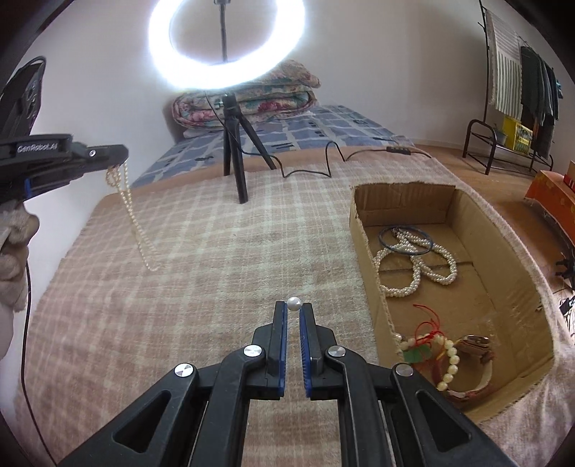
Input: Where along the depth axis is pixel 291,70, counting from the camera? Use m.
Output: 0.777 m
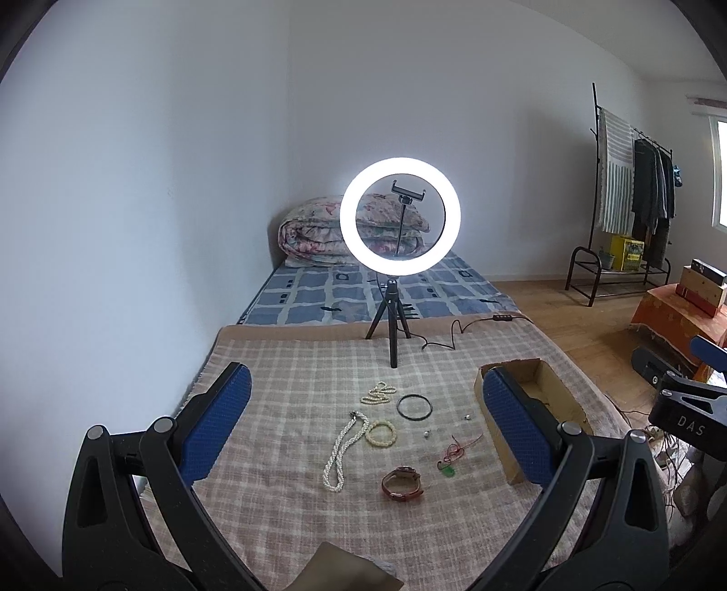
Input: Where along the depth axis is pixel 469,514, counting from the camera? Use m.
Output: 0.287 m
